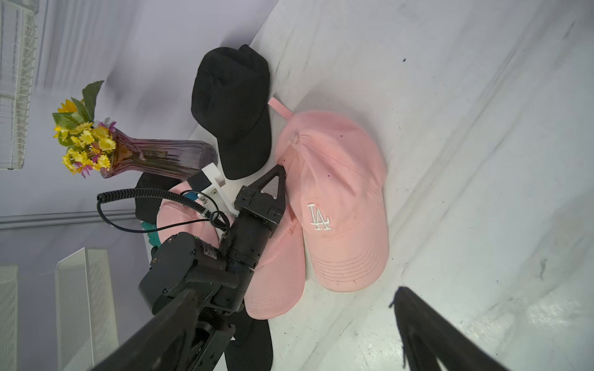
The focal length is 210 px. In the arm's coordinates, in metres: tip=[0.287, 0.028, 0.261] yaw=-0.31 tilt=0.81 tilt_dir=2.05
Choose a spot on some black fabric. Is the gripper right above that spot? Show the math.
Black fabric: at (232, 84)
Spot straight below the gripper: (400, 233)
Gap right in the image ≈ -0.270 m
Gap up in the image ≈ 0.247 m
Image right, in the arm's axes = (cos(yaw), sin(yaw)) = (cos(-0.31), sin(-0.31)) = (0.952, -0.305)
Image up, in the arm's axes = (-sin(yaw), cos(yaw)) = (0.305, 0.952)
Move = gap right · image right + gap up · image up = -0.270 · (0.952, -0.305) + 0.247 · (0.305, 0.952) = (-0.182, 0.317) m
New position = tip + move = (0.287, 0.028) + (-0.182, 0.317) = (0.105, 0.345) m
Length of the move = √((-0.182)² + 0.317²) = 0.366 m
Lined up (within 0.02 m)? 0.366 ≥ 0.02, so no
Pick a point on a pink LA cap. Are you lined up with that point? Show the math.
Pink LA cap: at (326, 152)
Spot straight below the gripper: (400, 233)
Gap right in the image ≈ -0.073 m
Gap up in the image ≈ 0.101 m
Image right, in the arm's axes = (cos(yaw), sin(yaw)) = (cos(-0.31), sin(-0.31)) = (0.952, -0.305)
Image up, in the arm's axes = (-sin(yaw), cos(yaw)) = (0.305, 0.952)
Move = gap right · image right + gap up · image up = -0.073 · (0.952, -0.305) + 0.101 · (0.305, 0.952) = (-0.039, 0.118) m
New position = tip + move = (0.287, 0.028) + (-0.039, 0.118) = (0.248, 0.146) m
Length of the move = √((-0.039)² + 0.118²) = 0.124 m
Lined up (within 0.02 m)? 0.124 ≥ 0.02, so no
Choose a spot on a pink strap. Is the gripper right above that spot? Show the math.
Pink strap: at (279, 107)
Spot straight below the gripper: (400, 233)
Gap right in the image ≈ -0.218 m
Gap up in the image ≈ 0.220 m
Image right, in the arm's axes = (cos(yaw), sin(yaw)) = (cos(-0.31), sin(-0.31)) = (0.952, -0.305)
Image up, in the arm's axes = (-sin(yaw), cos(yaw)) = (0.305, 0.952)
Move = gap right · image right + gap up · image up = -0.218 · (0.952, -0.305) + 0.220 · (0.305, 0.952) = (-0.140, 0.276) m
New position = tip + move = (0.287, 0.028) + (-0.140, 0.276) = (0.147, 0.304) m
Length of the move = √((-0.140)² + 0.276²) = 0.309 m
Lined up (within 0.02 m)? 0.309 ≥ 0.02, so no
